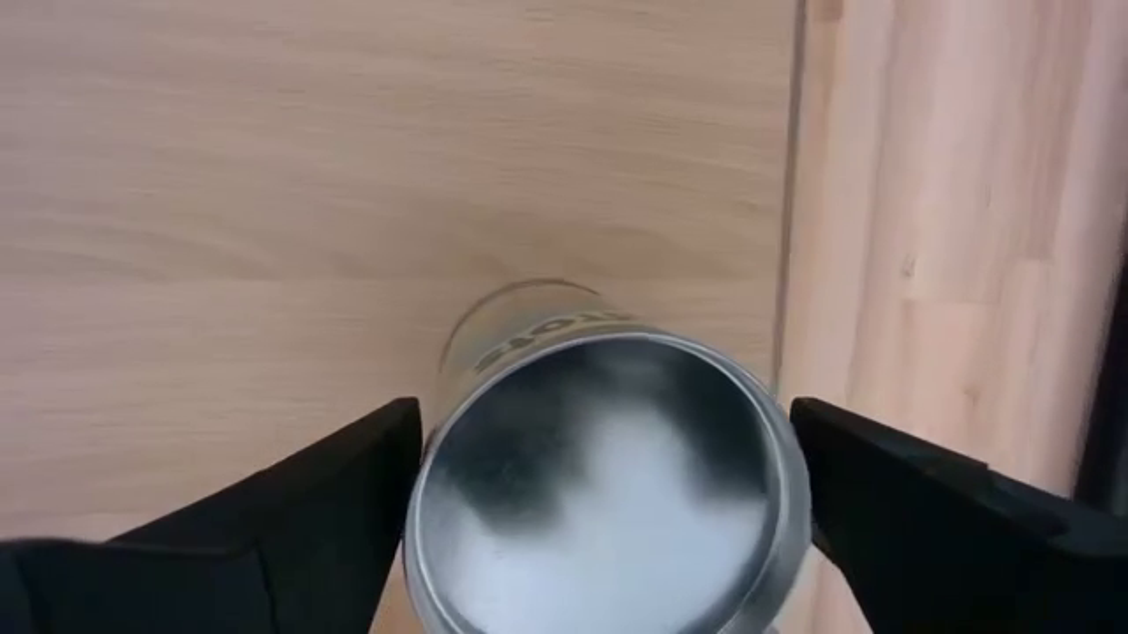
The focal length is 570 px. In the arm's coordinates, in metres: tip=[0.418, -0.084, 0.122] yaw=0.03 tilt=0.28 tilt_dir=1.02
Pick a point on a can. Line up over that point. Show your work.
Can: at (608, 485)
Where the gripper would land: (614, 417)
Error right in the image ≈ -0.004 m
Error up in the image ≈ -0.008 m
Image right, in the arm's axes = (cos(yaw), sin(yaw)) = (cos(0.03), sin(0.03)) = (1.000, 0.030)
Image up, in the arm's axes = (-sin(yaw), cos(yaw)) = (-0.030, 1.000)
Move = error right · image right + error up · image up = -0.004 · (1.000, 0.030) + (-0.008) · (-0.030, 1.000) = (-0.004, -0.008) m
New position = tip + move = (0.418, -0.084) + (-0.004, -0.008) = (0.414, -0.092) m
Distance to move = √((-0.004)² + (-0.008)²) = 0.009 m
Lined up before moving (within 0.02 m)? 0.009 < 0.02, so yes
